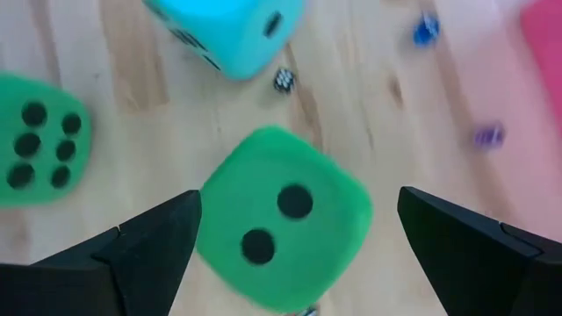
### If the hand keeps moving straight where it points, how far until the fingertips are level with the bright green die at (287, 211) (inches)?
0.8 inches

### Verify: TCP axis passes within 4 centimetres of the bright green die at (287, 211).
yes

